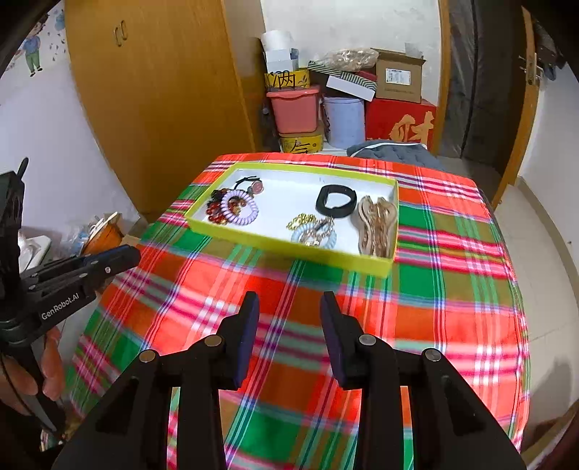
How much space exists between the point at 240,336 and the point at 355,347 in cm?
4.6

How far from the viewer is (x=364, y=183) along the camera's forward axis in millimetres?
313

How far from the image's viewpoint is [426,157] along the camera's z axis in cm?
74.7

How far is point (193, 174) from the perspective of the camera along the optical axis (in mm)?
870

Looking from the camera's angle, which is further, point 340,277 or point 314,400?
point 340,277

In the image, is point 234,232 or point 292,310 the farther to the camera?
point 234,232

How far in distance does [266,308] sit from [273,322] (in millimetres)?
18

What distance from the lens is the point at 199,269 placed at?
0.267 m

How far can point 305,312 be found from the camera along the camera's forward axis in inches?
8.48

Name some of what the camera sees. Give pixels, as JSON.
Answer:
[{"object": "pale blue coil tie", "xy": [314, 235]}, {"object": "purple coil hair tie", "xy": [240, 206]}]

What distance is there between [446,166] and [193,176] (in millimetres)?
1631

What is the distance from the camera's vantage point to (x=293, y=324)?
0.686ft

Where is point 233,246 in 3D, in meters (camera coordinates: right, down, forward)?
(-0.071, 0.004, 0.288)

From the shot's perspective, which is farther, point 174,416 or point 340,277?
point 340,277

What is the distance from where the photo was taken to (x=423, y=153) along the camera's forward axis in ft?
2.518

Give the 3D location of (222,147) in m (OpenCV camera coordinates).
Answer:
(-0.245, -0.360, 0.765)

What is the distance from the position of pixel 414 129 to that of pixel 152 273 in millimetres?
1234

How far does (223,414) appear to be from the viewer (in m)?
0.153
